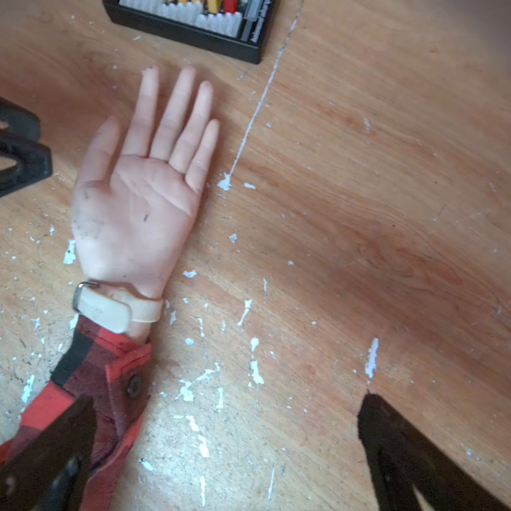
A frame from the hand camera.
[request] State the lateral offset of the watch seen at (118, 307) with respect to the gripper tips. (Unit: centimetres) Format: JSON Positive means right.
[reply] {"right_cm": -7.1}
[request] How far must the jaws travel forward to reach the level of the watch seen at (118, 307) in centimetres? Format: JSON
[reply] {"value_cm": 8.5}
